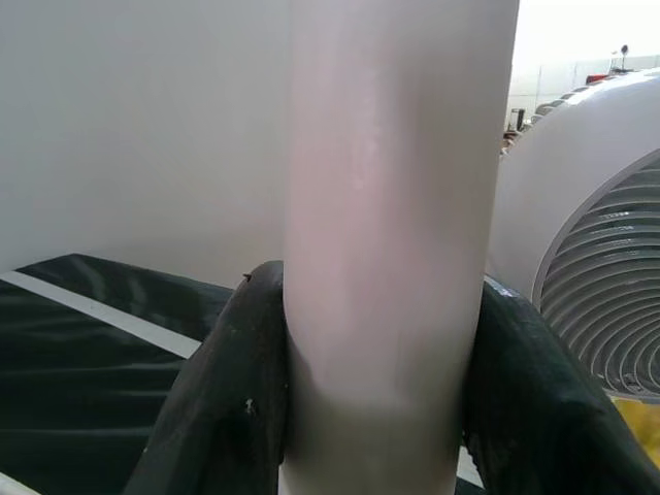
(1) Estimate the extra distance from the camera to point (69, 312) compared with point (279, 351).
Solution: Subtracting the depth of point (279, 351) from that of point (69, 312) gives 0.188 m.
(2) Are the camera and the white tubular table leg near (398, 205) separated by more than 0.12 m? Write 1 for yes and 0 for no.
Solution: 0
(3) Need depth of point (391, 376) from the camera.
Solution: Point (391, 376) lies at roughly 0.063 m from the camera.
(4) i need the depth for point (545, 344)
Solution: The camera sees point (545, 344) at a depth of 0.061 m.
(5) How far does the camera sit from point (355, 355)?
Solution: Point (355, 355) lies at roughly 0.063 m from the camera.
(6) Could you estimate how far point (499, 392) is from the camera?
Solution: Point (499, 392) is at a depth of 0.063 m.
